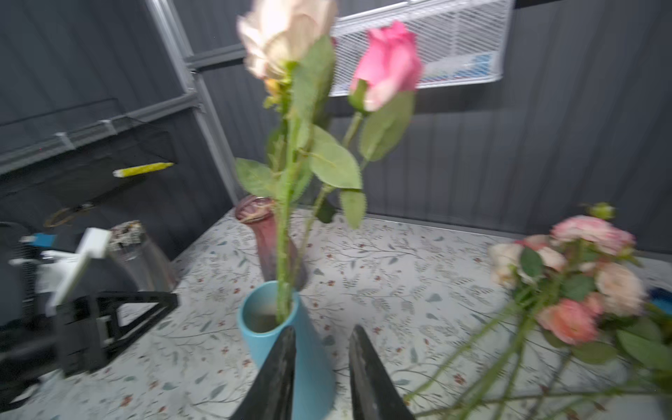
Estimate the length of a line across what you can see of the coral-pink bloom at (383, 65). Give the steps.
Actual span ≈ 4.3 cm
Edge pixels: (361, 58), (419, 78)
Span in pixels = sqrt((419 - 361)^2 + (78 - 58)^2) = 61 px
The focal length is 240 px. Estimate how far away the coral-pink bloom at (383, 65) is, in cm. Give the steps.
Depth = focal length * actual span / span in pixels = 240 * 4.3 / 61 = 16.9 cm
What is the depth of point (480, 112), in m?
0.480
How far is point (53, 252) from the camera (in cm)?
25.9
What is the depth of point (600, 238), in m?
0.353
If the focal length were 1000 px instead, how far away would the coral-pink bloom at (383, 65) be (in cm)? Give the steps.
Depth = focal length * actual span / span in pixels = 1000 * 4.3 / 61 = 70.5 cm
